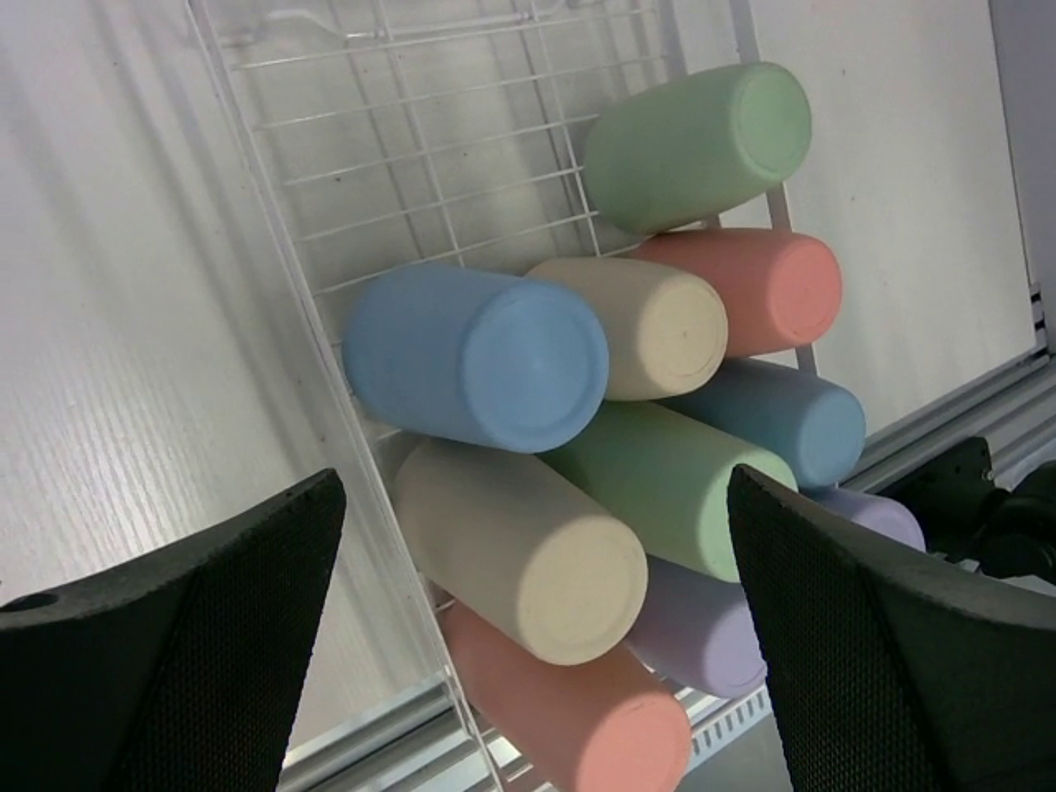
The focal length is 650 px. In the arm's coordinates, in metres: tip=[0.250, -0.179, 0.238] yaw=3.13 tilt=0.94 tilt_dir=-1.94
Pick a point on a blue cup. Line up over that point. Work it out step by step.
Blue cup: pixel (485, 358)
Going straight down, the gripper lands at: (358, 426)
Gap right in the picture ≈ 0.015 m
Gap up in the picture ≈ 0.031 m
Picture right, in the arm's axes = (cos(yaw), sin(yaw)) = (cos(3.13), sin(3.13)) = (-1.000, 0.012)
Picture up, in the arm's axes = (-sin(yaw), cos(yaw)) = (-0.012, -1.000)
Move = gap right × picture right + gap up × picture up = 0.015 × (-1.000, 0.012) + 0.031 × (-0.012, -1.000) = (-0.015, -0.031) m
Target = tip + move = (0.250, -0.179) + (-0.015, -0.031) = (0.235, -0.210) m
Length of the move = √((-0.015)² + (-0.031)²) = 0.034 m
Lined up before the move (within 0.02 m)? 0.034 ≥ 0.02, so no
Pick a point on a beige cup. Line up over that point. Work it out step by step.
Beige cup: pixel (500, 532)
Going straight down, the gripper lands at: (358, 426)
Gap right in the picture ≈ 0.033 m
Gap up in the picture ≈ -0.036 m
Picture right, in the arm's axes = (cos(yaw), sin(yaw)) = (cos(3.13), sin(3.13)) = (-1.000, 0.012)
Picture up, in the arm's axes = (-sin(yaw), cos(yaw)) = (-0.012, -1.000)
Move = gap right × picture right + gap up × picture up = 0.033 × (-1.000, 0.012) + (-0.036) × (-0.012, -1.000) = (-0.033, 0.036) m
Target = tip + move = (0.250, -0.179) + (-0.033, 0.036) = (0.217, -0.143) m
Length of the move = √((-0.033)² + 0.036²) = 0.049 m
Lined up before the move (within 0.02 m)? 0.049 ≥ 0.02, so no
